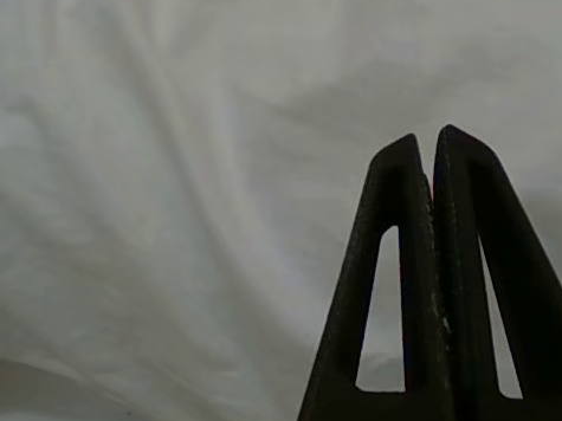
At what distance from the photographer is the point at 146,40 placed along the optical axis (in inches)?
12.26

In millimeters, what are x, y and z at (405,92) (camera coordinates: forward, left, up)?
(278, -46, 44)

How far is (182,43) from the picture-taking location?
1.037 feet

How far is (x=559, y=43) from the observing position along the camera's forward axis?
262mm

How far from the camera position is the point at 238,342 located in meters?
0.32

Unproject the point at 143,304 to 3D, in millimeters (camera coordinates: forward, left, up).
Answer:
(330, 57, -39)

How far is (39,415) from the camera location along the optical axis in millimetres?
497

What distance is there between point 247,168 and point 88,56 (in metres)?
0.08

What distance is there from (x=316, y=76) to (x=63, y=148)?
0.344 ft

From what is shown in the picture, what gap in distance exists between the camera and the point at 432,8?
0.28 m

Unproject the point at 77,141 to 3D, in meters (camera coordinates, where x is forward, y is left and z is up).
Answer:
(0.312, 0.080, 0.028)

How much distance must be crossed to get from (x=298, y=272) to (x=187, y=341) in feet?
0.21

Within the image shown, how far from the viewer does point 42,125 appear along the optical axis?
315 mm

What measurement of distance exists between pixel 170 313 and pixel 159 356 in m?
0.03

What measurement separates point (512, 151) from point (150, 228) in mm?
145

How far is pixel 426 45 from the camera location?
0.907 ft

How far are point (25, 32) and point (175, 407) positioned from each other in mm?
179

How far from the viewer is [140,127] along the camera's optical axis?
0.31 m
